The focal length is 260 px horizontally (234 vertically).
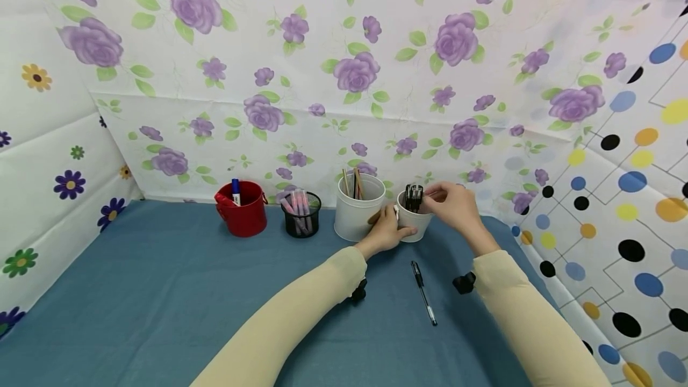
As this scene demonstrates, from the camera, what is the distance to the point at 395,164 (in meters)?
0.651

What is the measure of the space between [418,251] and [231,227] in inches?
17.47

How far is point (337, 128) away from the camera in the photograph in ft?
1.922

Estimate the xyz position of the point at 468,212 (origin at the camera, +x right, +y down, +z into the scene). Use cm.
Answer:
(21.8, 3.6, 47.1)

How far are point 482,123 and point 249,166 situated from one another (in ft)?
1.803

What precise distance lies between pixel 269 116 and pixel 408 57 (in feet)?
0.999

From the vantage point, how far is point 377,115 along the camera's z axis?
56.9 centimetres

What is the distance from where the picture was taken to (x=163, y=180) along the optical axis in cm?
64.1

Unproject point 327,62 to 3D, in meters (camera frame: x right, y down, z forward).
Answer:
(-0.035, -0.278, 0.499)

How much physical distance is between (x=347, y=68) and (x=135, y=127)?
0.456 m

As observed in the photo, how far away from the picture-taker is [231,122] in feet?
1.846

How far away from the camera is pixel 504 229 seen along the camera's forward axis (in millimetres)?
746

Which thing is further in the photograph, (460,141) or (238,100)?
(460,141)

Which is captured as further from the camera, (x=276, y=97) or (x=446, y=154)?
(x=446, y=154)

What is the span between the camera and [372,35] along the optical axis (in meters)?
0.475

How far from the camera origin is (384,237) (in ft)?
1.735

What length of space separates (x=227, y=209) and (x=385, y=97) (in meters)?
0.421

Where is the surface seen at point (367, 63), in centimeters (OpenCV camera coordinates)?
(4.1, -27.9, 50.5)

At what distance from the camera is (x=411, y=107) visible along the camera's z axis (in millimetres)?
559

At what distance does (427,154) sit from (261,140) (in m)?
0.388
